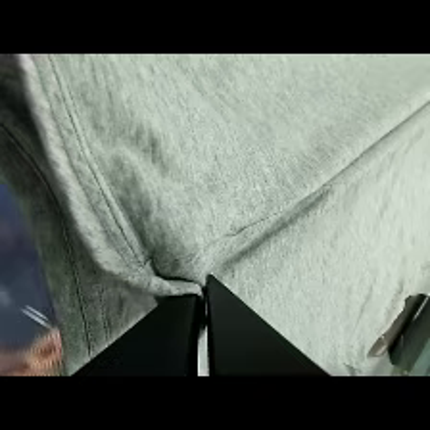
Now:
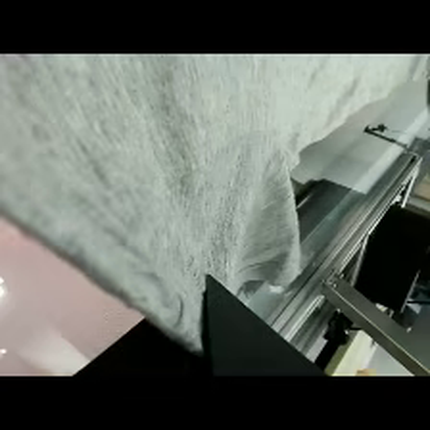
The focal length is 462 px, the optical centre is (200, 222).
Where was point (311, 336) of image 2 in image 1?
out of view
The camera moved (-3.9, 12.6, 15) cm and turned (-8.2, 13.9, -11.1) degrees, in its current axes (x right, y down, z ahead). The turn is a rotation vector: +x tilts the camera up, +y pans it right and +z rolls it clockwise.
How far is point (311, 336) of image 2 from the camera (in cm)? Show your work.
In image 1: out of view, so can't triangulate
Estimated depth ≈ 62.8 cm
